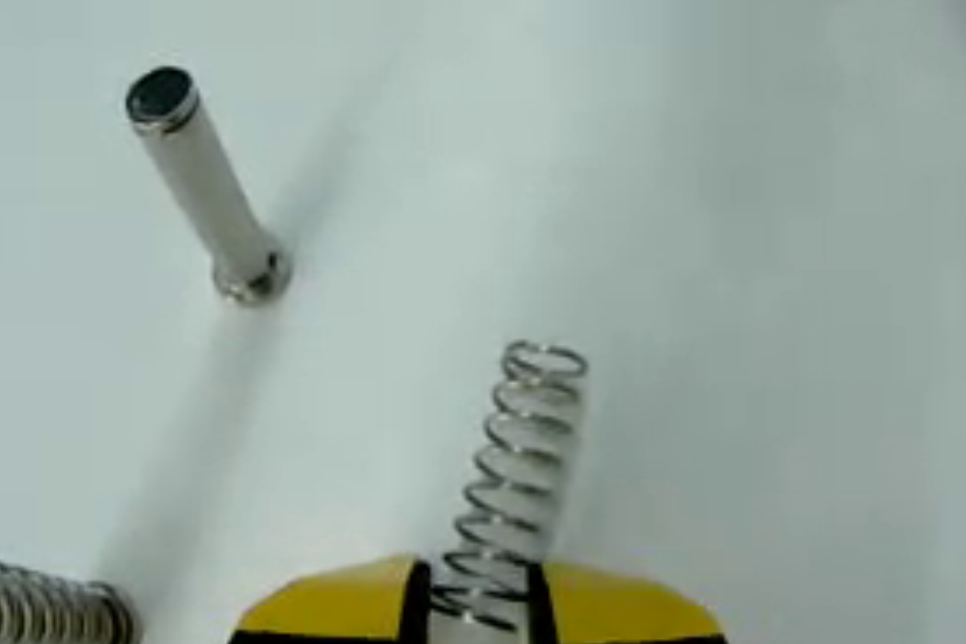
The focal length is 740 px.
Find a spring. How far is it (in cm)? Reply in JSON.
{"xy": [505, 530], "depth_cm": 12.3}
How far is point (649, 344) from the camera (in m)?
0.141
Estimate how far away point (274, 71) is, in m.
0.178
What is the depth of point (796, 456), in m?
0.128
